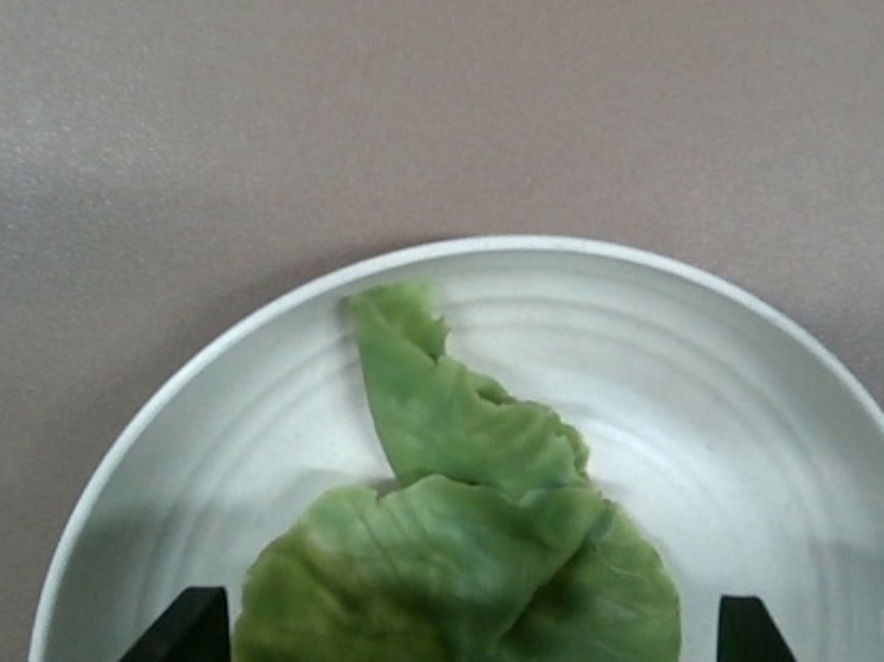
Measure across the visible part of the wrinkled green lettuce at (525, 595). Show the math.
Actual size ≈ 8.9 cm
Opposite edges: (307, 514), (676, 651)
Apparent size = √((676 - 307)² + (651 - 514)²) = 394 px
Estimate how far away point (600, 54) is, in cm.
19.2
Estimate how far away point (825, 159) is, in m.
0.200
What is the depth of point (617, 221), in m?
0.196
